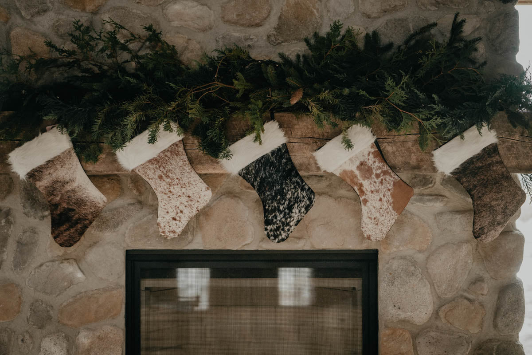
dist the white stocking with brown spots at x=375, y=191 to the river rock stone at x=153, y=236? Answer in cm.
92.7cm
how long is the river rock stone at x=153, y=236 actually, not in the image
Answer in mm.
278mm
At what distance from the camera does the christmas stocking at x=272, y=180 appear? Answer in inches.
73.4in
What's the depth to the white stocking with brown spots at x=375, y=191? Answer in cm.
185.9cm
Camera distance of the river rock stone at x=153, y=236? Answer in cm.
204.2cm
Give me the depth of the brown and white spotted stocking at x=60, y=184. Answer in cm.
186.3cm
